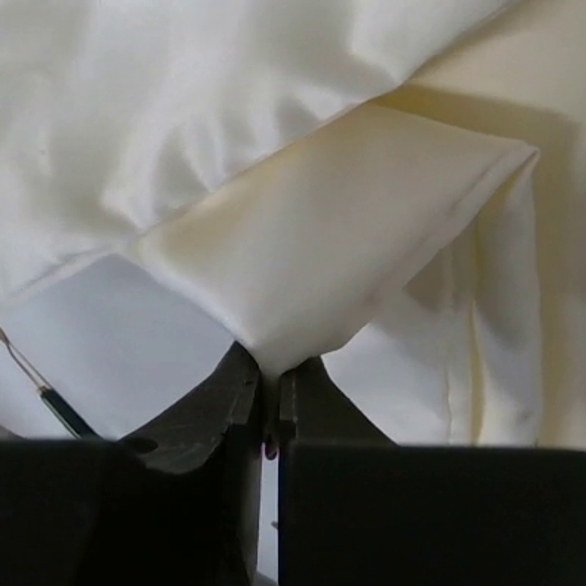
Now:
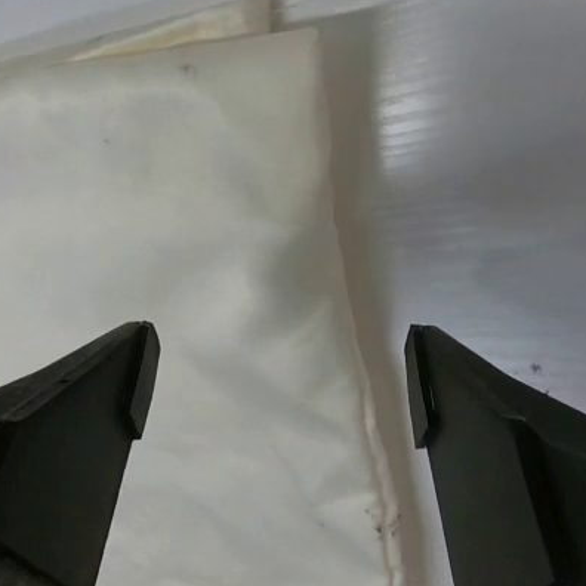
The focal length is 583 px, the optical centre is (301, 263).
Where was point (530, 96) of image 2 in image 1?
out of view
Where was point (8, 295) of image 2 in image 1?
out of view
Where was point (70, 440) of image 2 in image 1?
on the gripper
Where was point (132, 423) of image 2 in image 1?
on the gripper
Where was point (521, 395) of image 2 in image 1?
on the gripper
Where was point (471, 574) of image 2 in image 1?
on the gripper
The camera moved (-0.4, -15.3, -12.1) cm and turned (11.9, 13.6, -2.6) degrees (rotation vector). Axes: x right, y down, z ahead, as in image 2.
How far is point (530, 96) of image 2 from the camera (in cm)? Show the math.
In image 1: out of view, so can't triangulate
Depth by eye ≈ 14.9 cm
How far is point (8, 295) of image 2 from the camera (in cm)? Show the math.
In image 1: out of view, so can't triangulate
Depth by eye ≈ 27.0 cm
